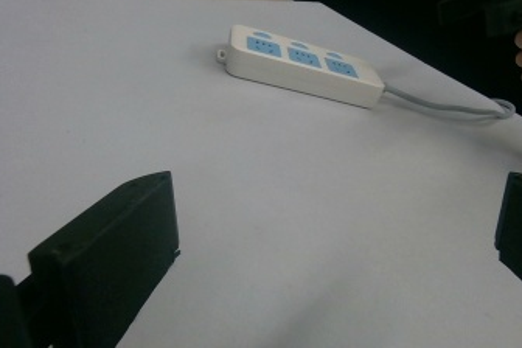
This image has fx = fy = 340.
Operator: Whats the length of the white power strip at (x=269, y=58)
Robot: Physically, the white power strip at (x=269, y=58) is about 16.3 cm in length.
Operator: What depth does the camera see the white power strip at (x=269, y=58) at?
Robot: In this image, the depth of the white power strip at (x=269, y=58) is roughly 31.7 cm.
